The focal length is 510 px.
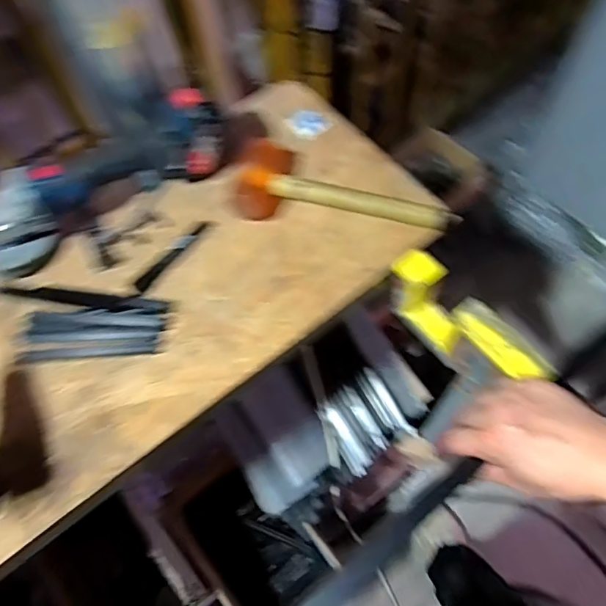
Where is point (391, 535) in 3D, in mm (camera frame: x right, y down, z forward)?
(226, 593, 1316)

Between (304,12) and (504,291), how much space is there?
1005mm

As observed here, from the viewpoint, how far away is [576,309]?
1.629 metres

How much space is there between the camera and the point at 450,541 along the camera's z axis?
1.299 metres

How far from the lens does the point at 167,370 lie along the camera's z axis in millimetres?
640

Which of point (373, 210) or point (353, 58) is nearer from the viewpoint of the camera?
point (373, 210)

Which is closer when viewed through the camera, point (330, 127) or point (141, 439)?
point (141, 439)

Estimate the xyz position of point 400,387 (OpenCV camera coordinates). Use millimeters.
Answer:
(198, 171, 1051)

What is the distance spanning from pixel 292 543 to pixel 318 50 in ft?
3.632

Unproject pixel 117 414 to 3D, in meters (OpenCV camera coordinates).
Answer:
(-0.229, 0.138, 0.638)

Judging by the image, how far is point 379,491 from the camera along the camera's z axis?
4.138ft

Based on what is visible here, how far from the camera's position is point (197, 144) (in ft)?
2.322

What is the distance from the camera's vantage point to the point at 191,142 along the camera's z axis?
70.1 centimetres

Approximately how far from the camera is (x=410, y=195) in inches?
29.31

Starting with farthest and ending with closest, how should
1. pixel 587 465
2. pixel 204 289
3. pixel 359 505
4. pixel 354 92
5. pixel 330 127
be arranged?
1. pixel 354 92
2. pixel 359 505
3. pixel 330 127
4. pixel 204 289
5. pixel 587 465

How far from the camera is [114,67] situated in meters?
0.692

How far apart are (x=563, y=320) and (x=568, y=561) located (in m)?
0.692

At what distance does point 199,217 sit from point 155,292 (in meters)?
0.126

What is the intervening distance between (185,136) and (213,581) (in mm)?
857

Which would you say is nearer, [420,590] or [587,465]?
[587,465]

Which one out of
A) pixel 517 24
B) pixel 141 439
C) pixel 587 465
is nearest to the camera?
pixel 587 465

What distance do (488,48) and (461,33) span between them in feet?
0.527

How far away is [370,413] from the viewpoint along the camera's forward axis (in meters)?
1.021
